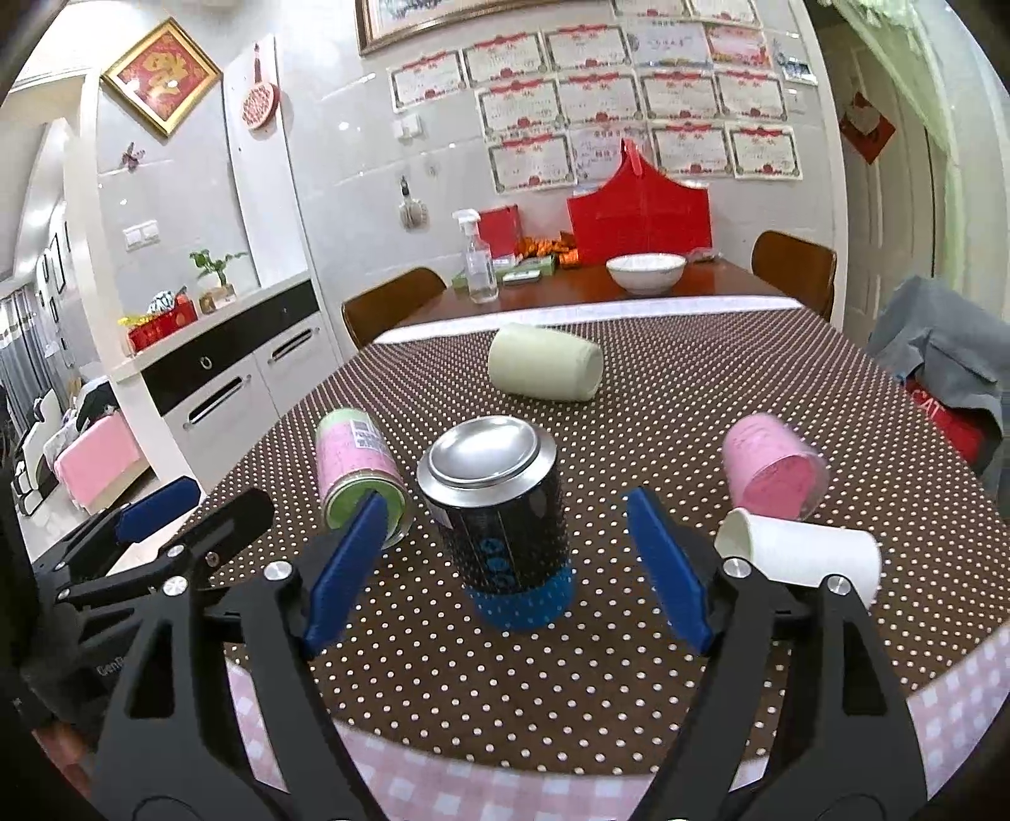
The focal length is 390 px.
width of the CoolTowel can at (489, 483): 2.2 inches
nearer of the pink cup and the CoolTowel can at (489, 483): the CoolTowel can
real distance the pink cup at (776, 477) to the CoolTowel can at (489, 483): 6.7 inches
